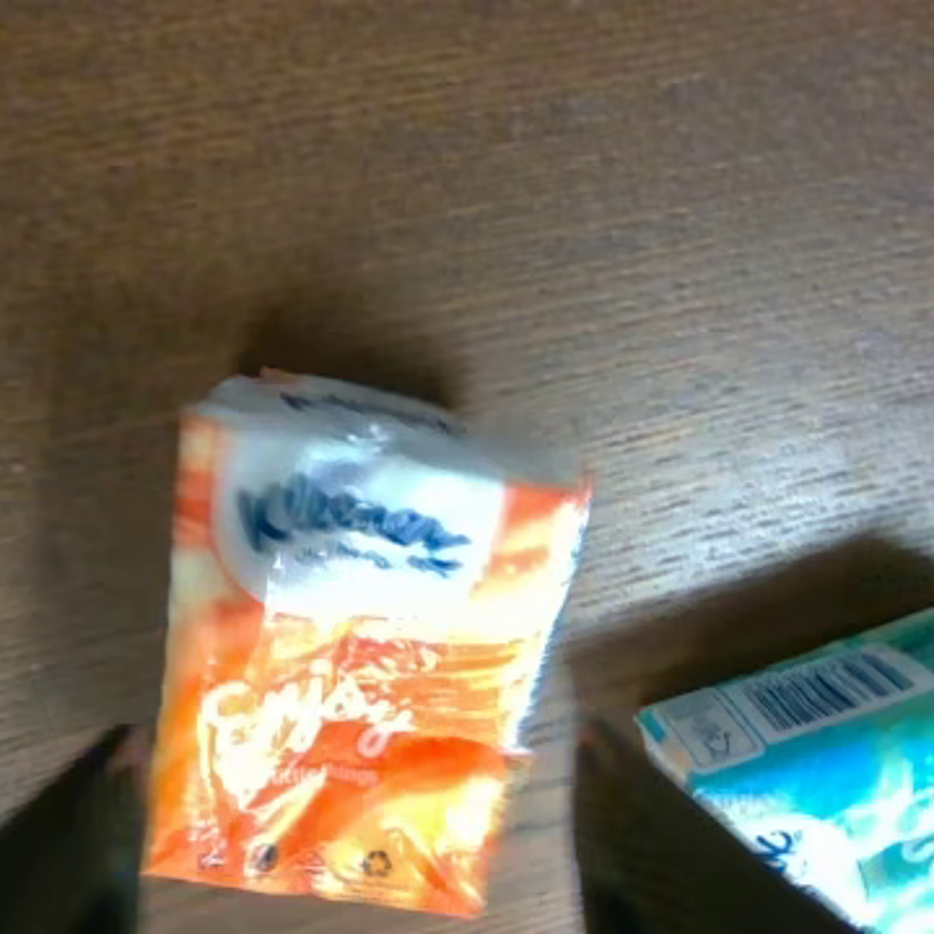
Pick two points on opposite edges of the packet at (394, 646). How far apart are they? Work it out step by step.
True size ≈ 5.2 cm
Endpoints: (169, 620), (540, 664)
Apparent size = √((540 − 169)² + (664 − 620)²) = 374 px
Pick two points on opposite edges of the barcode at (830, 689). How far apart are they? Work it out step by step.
True size ≈ 3.1 cm
Endpoints: (748, 713), (918, 664)
Apparent size = √((918 − 748)² + (713 − 664)²) = 177 px
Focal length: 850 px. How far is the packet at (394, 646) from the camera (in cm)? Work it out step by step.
Depth = focal length × true size / apparent size = 850 × 5.2 / 374 = 11.8 cm
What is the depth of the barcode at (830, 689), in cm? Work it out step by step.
Depth = focal length × true size / apparent size = 850 × 3.1 / 177 = 14.9 cm
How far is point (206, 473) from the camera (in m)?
0.106
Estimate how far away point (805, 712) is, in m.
0.147
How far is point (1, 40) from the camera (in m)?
0.110
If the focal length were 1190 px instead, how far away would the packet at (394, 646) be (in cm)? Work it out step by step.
Depth = focal length × true size / apparent size = 1190 × 5.2 / 374 = 16.5 cm
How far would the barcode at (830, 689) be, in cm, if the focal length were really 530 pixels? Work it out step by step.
Depth = focal length × true size / apparent size = 530 × 3.1 / 177 = 9.3 cm
